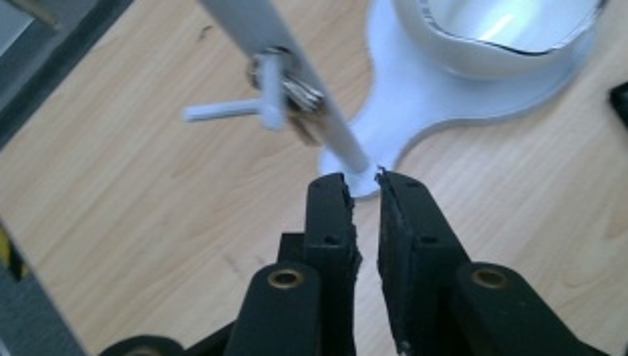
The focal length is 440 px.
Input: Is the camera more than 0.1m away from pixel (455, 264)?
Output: no
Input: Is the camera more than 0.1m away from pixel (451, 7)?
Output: yes
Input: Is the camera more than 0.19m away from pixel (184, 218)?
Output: yes
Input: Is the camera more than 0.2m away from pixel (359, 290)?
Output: yes
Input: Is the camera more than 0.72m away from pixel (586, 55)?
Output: no
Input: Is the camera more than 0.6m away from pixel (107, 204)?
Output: no
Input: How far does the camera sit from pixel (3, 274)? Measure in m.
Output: 1.176
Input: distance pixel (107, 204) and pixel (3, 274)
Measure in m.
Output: 1.035
